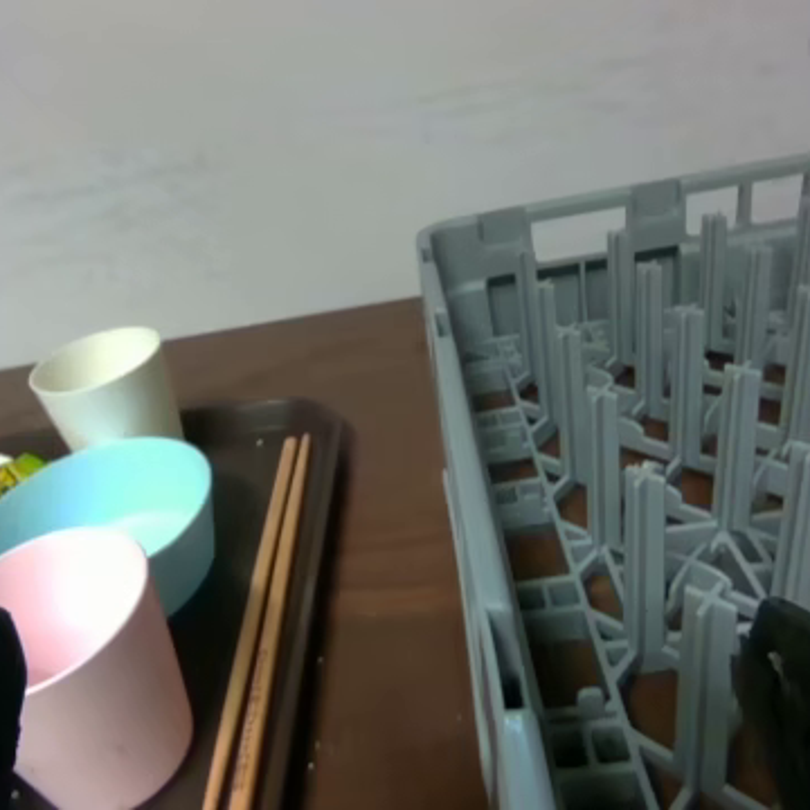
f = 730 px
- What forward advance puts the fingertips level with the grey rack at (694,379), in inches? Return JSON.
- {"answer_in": 9}
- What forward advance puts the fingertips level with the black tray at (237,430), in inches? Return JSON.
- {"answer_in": 14}
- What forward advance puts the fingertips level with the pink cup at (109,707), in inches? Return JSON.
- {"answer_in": 4}
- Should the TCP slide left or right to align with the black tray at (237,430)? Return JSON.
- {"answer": "left"}
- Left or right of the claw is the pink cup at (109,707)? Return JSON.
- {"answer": "left"}
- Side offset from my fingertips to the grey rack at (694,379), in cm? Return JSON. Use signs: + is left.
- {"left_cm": -15}
